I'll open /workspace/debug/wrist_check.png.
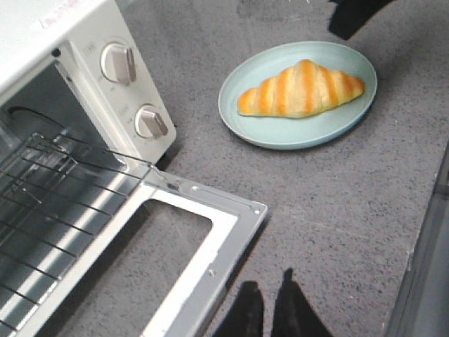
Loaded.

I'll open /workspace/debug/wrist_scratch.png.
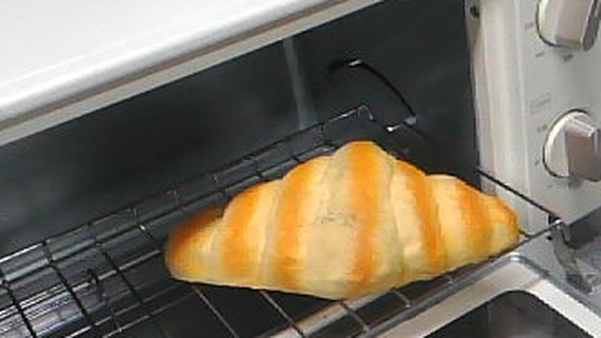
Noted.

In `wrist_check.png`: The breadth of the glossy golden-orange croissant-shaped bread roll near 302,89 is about 6.5 centimeters.
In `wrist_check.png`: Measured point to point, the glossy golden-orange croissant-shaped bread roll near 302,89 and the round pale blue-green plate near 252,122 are 7.8 centimeters apart.
